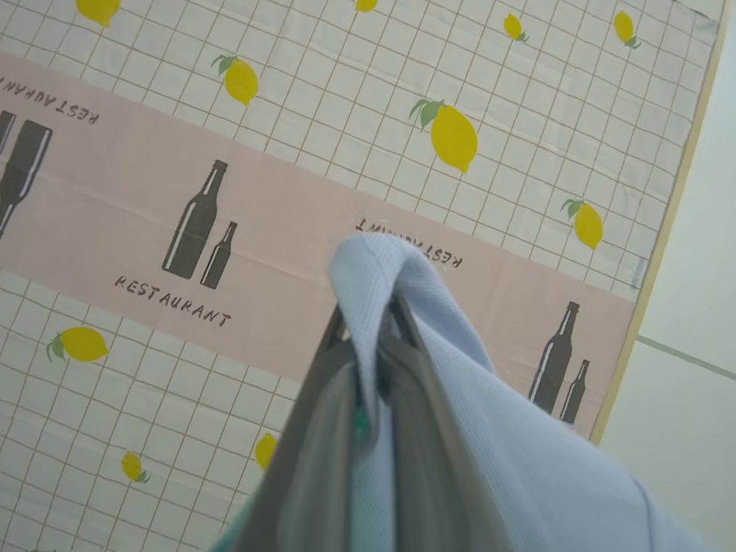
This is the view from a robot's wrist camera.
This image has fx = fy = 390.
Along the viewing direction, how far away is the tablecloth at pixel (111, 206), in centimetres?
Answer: 53.9 centimetres
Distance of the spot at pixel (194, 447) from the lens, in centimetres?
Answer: 55.7 centimetres
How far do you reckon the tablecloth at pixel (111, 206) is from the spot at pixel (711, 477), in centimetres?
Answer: 131.6 centimetres
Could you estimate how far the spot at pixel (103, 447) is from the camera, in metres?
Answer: 0.541 metres
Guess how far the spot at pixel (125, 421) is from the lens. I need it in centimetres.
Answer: 54.5 centimetres
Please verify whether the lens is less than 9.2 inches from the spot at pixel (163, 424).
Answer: No
